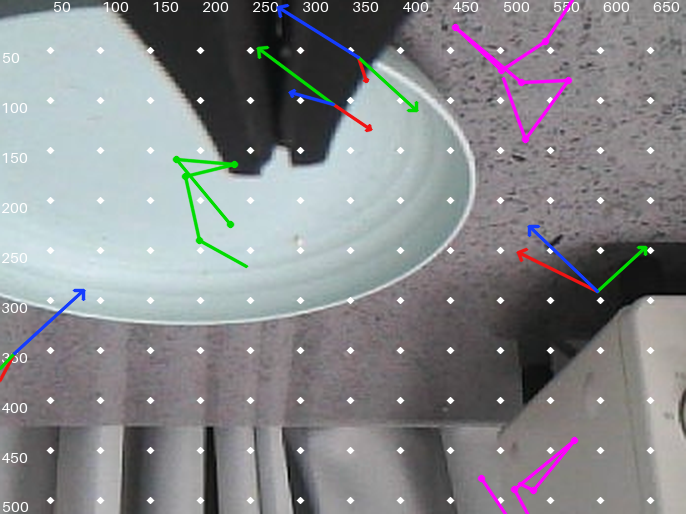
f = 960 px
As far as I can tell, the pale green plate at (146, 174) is 13 inches from the camera.
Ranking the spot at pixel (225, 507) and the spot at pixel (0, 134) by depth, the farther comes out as the spot at pixel (225, 507).
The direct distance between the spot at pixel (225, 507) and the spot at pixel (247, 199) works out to 14 inches.
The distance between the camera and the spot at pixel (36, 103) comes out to 12 inches.
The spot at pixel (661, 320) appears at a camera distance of 15 inches.
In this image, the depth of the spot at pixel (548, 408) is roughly 19 inches.
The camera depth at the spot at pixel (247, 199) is 14 inches.
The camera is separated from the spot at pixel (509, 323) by 19 inches.
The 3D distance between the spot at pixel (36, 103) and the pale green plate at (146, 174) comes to 2 inches.
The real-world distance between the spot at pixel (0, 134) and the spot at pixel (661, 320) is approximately 10 inches.
